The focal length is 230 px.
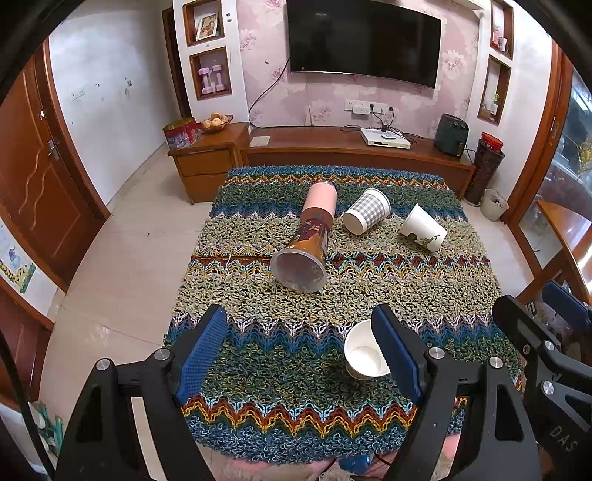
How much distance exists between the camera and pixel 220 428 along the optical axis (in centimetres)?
23.5

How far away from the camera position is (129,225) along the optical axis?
59.96 inches

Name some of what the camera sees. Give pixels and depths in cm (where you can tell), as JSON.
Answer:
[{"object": "grey checked cup", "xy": [366, 216], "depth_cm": 41.9}, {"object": "colourful knitted cloth", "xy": [333, 407], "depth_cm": 25.8}, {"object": "wooden TV cabinet", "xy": [352, 148], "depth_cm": 134.1}, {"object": "pink cup", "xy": [321, 203], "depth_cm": 43.0}, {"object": "tall brown printed cup", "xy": [304, 255]}, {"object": "small white paper cup", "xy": [365, 352], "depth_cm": 30.0}]

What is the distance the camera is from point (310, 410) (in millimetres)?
256

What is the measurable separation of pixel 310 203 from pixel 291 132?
136.3 cm

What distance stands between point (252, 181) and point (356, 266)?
37.2cm

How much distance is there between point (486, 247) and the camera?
1241 millimetres

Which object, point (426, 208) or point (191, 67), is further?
point (191, 67)

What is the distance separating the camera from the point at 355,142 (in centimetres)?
140.8

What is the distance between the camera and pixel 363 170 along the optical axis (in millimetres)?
616

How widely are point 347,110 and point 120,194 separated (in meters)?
2.292

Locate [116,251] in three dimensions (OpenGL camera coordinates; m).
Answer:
(-1.390, -0.034, -1.342)

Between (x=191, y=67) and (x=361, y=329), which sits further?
(x=191, y=67)

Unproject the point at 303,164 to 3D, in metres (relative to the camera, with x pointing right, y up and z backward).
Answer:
(0.044, 0.553, -1.443)

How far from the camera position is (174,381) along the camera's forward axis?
0.063 m

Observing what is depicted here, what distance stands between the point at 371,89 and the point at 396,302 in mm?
1648

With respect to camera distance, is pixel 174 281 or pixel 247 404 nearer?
pixel 247 404

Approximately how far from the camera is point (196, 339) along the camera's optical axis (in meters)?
0.084
